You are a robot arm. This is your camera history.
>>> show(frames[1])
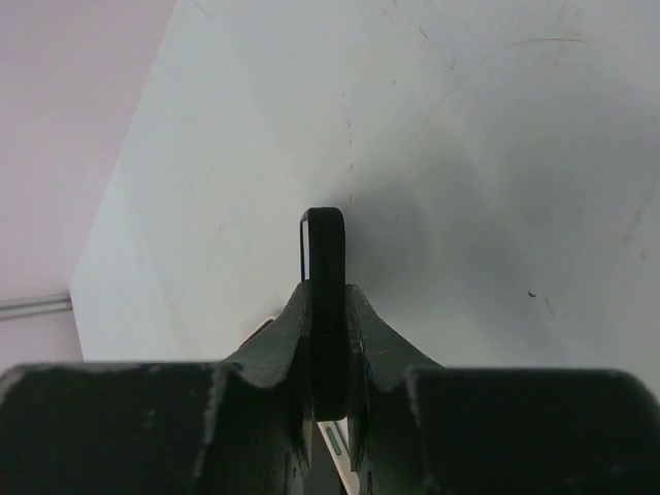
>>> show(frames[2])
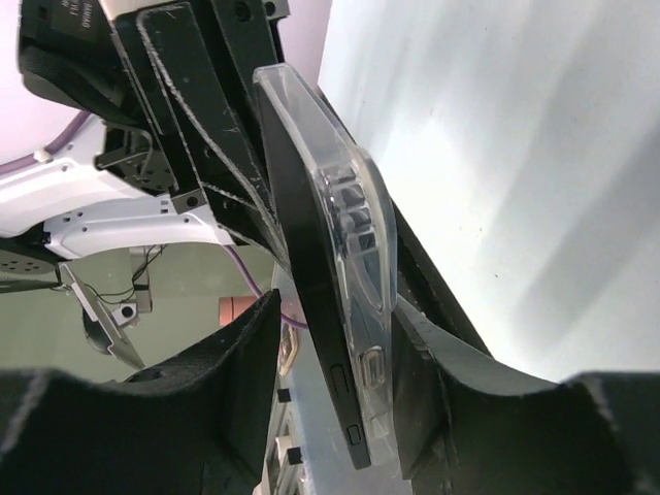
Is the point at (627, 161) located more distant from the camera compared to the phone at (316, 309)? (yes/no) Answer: yes
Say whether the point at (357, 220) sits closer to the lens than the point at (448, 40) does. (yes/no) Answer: yes
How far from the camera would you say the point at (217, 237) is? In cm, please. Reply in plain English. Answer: The distance from the camera to the point at (217, 237) is 45.7 centimeters.
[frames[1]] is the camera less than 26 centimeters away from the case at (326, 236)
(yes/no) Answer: yes
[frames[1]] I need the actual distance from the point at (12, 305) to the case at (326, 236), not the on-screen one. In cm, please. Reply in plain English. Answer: The distance from the point at (12, 305) to the case at (326, 236) is 85.3 centimeters.
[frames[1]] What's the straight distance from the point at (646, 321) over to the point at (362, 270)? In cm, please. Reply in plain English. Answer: Going straight from the point at (646, 321) to the point at (362, 270) covers 14.1 centimeters.
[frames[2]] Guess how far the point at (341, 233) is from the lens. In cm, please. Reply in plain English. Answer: The z-distance from the camera to the point at (341, 233) is 10.5 centimeters.
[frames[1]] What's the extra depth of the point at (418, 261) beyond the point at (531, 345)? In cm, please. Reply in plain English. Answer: The range offset of the point at (418, 261) beyond the point at (531, 345) is 4.0 centimeters.
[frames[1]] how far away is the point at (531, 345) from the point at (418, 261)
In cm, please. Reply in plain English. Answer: The point at (418, 261) and the point at (531, 345) sit about 6.9 centimeters from each other.
